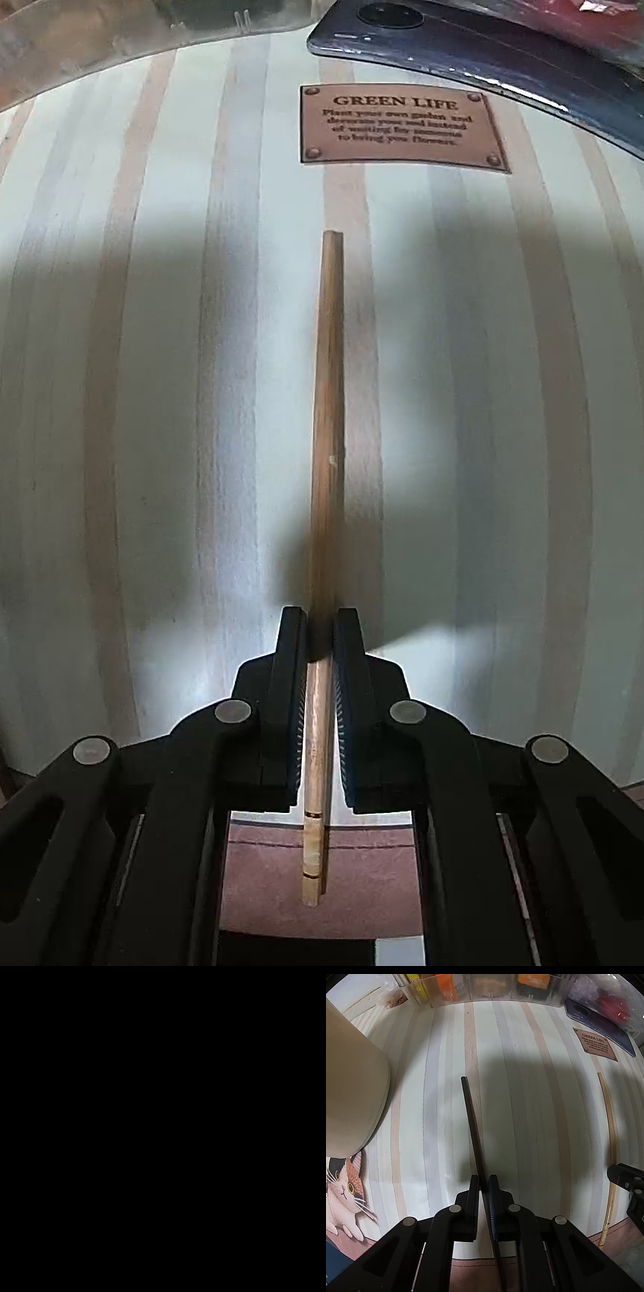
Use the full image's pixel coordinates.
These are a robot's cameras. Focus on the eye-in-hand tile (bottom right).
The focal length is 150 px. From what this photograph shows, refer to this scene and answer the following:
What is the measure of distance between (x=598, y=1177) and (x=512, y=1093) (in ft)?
0.433

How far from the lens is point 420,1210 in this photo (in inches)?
4.99

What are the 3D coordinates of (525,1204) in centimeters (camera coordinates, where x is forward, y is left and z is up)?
(12.2, -3.7, -6.5)

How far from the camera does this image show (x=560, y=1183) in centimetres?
12.4

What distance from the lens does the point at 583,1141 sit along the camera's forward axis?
0.130 metres

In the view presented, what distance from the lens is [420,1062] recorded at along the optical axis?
0.147m

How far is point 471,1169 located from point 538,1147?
0.207 ft

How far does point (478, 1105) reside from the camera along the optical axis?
13.7 cm

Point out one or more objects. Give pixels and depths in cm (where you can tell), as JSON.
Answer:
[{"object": "cream container", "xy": [332, 1101]}, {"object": "dark chopstick", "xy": [472, 1130], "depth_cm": 13.3}, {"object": "clear organizer", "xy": [481, 989]}, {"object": "striped mat", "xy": [530, 1120], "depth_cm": 13.2}]

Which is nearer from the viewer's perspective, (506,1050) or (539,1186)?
(539,1186)

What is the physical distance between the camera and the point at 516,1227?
6.2 cm

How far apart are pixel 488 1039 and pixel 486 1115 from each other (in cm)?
9.3

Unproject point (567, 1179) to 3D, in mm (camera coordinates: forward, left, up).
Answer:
(125, -80, -45)

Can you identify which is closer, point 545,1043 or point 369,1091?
point 369,1091

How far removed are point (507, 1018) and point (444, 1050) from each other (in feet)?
0.307

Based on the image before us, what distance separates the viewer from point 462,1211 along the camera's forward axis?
70 millimetres

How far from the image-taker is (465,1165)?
0.429ft
